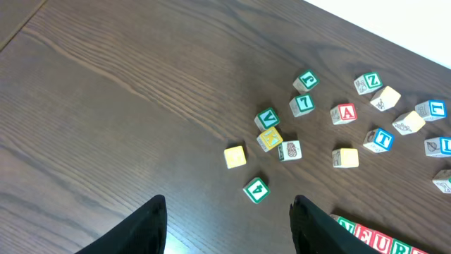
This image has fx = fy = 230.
Q: Is the block at 409,123 left or right of the gripper, and by how much?
A: Just about 32.4 cm to the right.
Q: Is the yellow cube at 234,154 sitting left or right of the fingertips?
A: Right!
Q: please estimate depth for the yellow cube at 234,154
A: I'd say 37.3 cm.
Q: fingertips to the block at 409,123, forward component along the approach axis only?
A: The block at 409,123: 29.4 cm.
